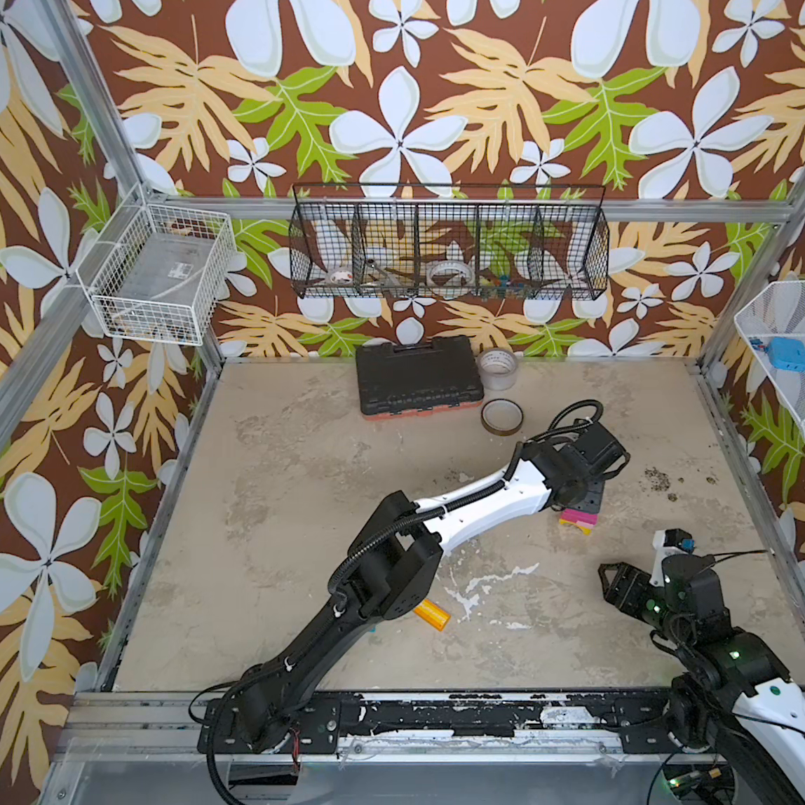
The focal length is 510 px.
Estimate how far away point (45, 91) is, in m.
0.727
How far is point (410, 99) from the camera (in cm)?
81.3
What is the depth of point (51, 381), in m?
0.727
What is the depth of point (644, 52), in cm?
76.8
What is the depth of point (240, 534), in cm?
95.3
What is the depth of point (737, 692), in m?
0.565
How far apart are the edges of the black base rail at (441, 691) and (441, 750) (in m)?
0.076
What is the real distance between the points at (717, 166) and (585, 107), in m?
0.273
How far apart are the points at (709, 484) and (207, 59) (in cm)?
114.8
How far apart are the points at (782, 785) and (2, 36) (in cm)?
128.6
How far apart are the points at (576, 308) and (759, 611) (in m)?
0.679
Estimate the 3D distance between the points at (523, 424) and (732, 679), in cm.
60.8
